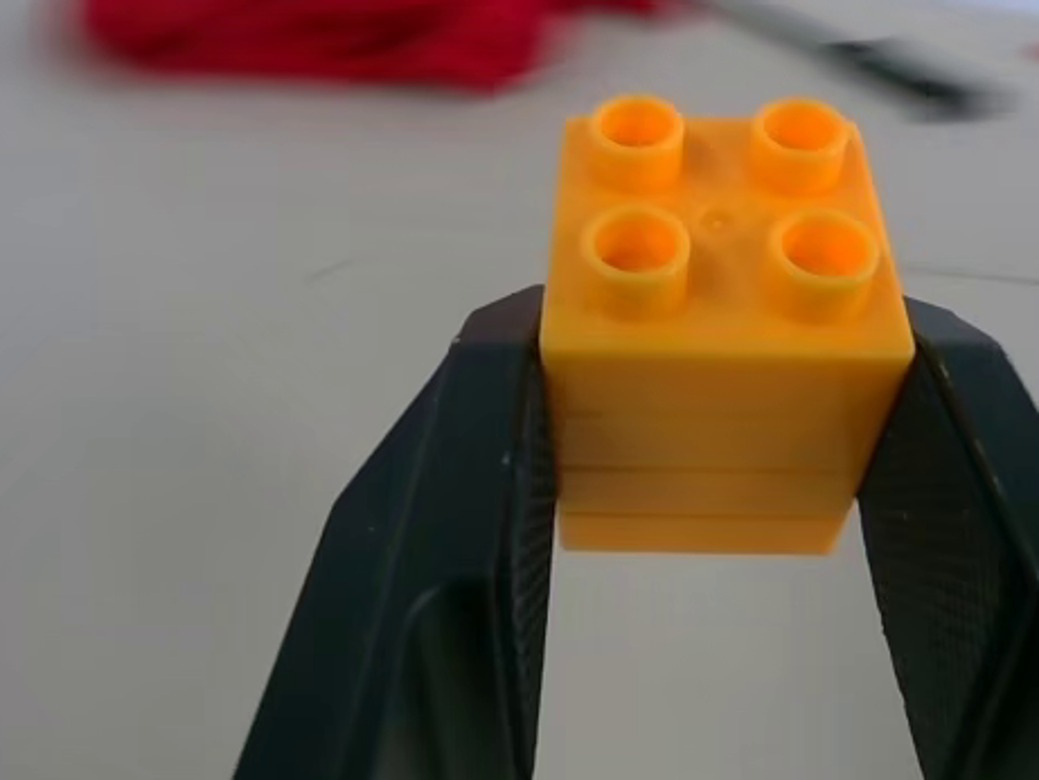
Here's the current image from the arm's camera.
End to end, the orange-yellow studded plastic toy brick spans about 4.7 centimeters.
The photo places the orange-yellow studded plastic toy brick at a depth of 7.6 centimeters.
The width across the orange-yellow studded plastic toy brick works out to 3.1 centimeters.
